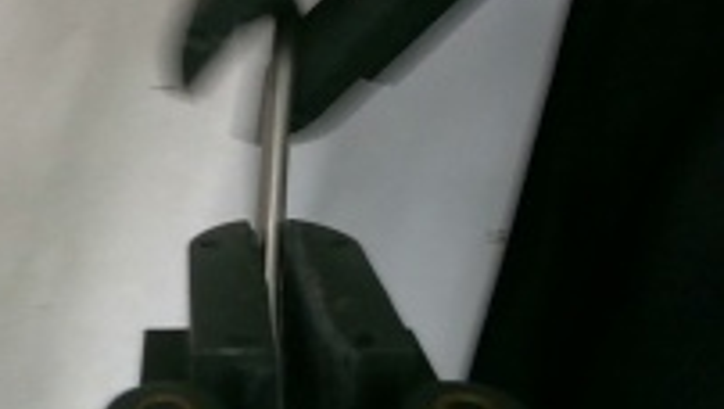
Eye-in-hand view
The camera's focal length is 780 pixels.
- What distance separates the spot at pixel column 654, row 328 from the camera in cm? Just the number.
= 22.9
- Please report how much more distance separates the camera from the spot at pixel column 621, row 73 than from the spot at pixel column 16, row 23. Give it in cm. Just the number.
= 8.6
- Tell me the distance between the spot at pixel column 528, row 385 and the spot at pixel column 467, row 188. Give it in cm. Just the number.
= 5.4
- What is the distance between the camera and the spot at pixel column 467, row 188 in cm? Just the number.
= 19.6
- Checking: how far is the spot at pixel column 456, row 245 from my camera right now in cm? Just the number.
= 19.3
